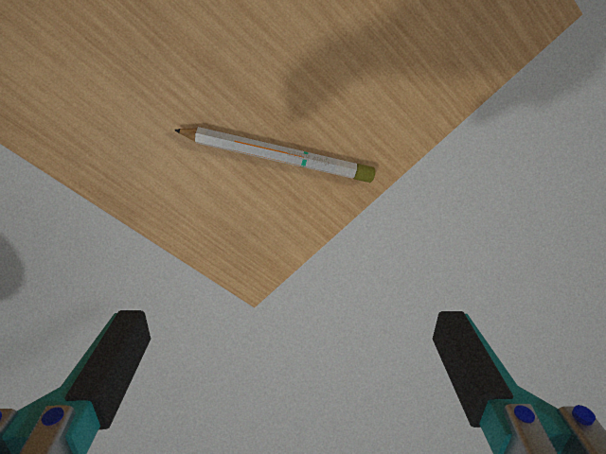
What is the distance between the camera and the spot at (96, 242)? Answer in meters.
~0.28 meters.

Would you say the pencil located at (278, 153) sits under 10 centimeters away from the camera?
No.

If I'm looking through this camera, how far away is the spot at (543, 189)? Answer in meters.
~0.27 meters.

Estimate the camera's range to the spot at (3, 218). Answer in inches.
~11 inches.

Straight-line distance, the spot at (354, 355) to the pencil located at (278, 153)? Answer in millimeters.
~211 millimeters.

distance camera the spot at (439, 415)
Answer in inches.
~16 inches.

